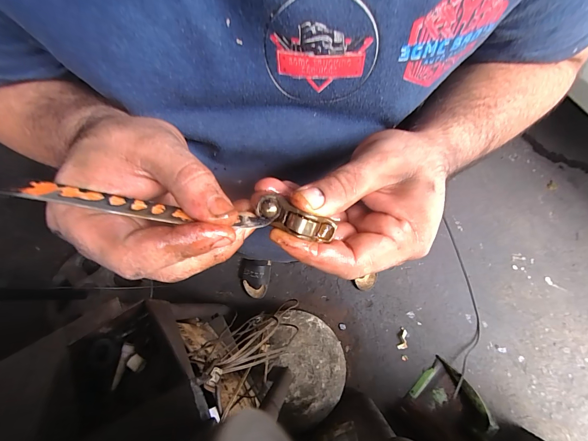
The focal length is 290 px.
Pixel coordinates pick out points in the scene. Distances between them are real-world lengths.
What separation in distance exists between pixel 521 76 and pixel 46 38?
0.355m

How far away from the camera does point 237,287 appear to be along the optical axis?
1.359 meters

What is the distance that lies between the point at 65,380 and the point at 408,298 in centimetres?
127.3

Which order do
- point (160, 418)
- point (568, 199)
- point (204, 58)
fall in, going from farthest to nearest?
point (568, 199)
point (160, 418)
point (204, 58)

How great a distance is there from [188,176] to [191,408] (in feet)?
0.656

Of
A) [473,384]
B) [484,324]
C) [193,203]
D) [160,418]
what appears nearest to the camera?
[193,203]

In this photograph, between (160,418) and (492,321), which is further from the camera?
(492,321)

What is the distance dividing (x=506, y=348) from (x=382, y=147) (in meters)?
1.541

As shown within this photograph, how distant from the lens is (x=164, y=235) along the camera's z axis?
5.07 inches

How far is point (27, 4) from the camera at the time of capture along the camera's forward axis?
16.9 cm

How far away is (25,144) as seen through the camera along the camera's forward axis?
247 mm

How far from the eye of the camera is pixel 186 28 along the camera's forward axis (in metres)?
0.180

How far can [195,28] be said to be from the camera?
180mm

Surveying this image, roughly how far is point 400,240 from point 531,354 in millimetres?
1614

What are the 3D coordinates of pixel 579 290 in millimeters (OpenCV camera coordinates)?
(1351, 331, 1396)

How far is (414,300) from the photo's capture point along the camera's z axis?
1.317 meters

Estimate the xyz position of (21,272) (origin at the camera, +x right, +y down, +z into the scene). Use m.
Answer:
(-1.556, 0.299, 1.684)

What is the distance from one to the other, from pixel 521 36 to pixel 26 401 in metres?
0.856

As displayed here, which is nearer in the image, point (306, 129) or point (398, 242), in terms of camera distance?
point (398, 242)

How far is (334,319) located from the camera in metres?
1.294

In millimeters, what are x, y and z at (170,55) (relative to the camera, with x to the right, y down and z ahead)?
(-80, -107, 191)

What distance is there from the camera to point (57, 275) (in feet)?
4.559

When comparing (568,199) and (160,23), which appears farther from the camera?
(568,199)
